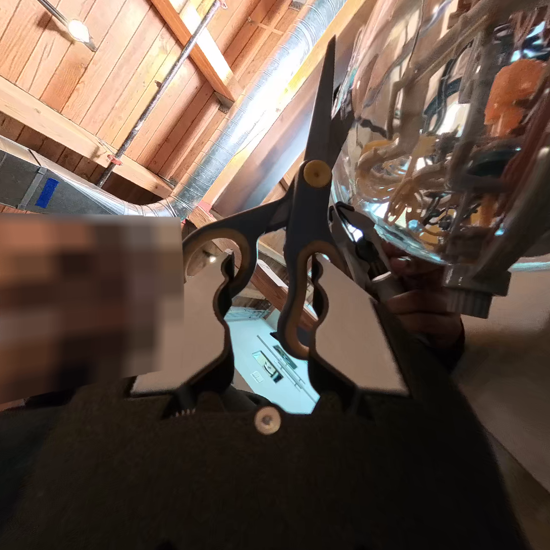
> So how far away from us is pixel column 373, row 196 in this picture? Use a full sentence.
Pixel column 373, row 196 is at a depth of 6.2in.
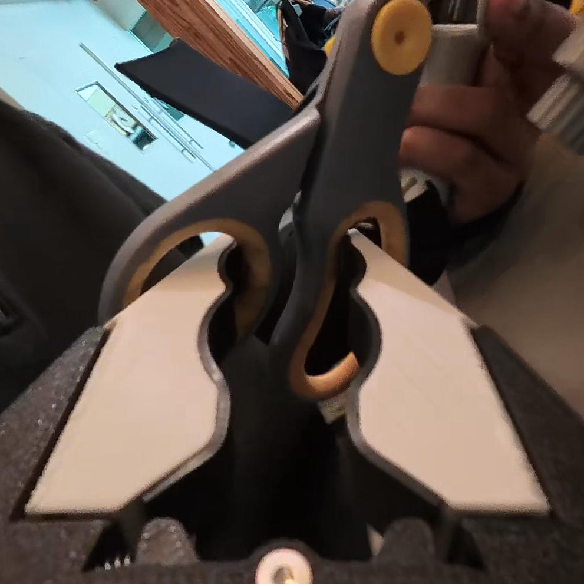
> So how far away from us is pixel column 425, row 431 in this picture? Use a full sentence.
Pixel column 425, row 431 is at a depth of 2.9in.
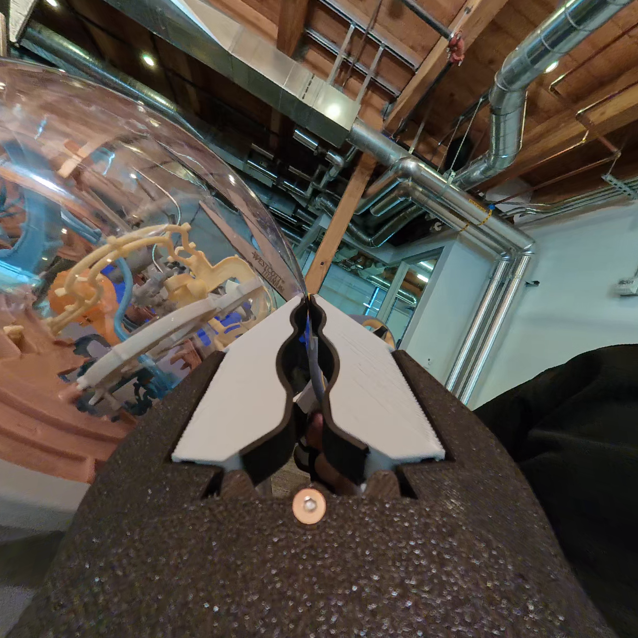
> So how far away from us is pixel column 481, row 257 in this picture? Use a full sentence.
Pixel column 481, row 257 is at a depth of 131.9in.
